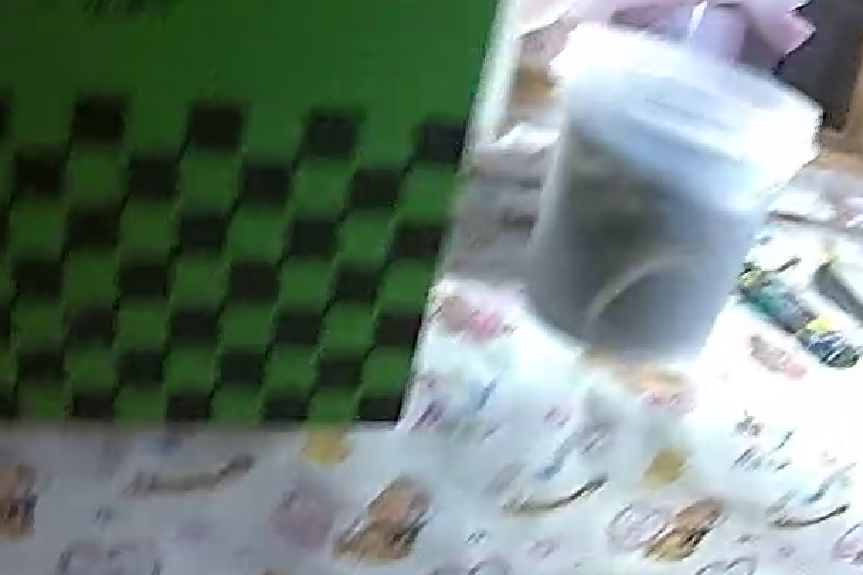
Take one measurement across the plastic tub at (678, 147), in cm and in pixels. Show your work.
Real size ≈ 7.6 cm
Opposite edges: (551, 167), (753, 239)
Apparent size = sqrt((753 - 551)^2 + (239 - 167)^2) = 214 px
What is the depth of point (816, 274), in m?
0.42
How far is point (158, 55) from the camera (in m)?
0.17
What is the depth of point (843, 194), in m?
0.43
